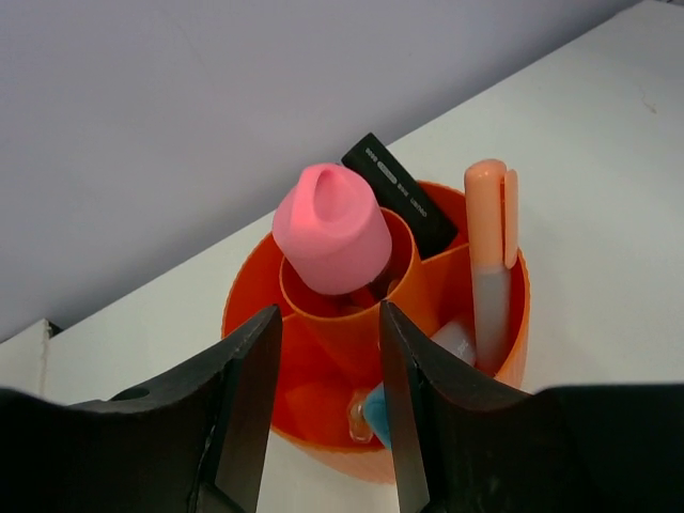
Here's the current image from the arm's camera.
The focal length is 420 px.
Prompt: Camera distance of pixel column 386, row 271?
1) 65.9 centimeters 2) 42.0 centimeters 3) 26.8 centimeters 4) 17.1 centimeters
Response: 4

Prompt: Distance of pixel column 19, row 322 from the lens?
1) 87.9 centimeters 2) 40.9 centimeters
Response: 2

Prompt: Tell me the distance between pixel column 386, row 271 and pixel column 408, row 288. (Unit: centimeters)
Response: 1.1 centimeters

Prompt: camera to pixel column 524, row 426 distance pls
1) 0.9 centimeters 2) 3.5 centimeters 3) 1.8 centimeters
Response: 2

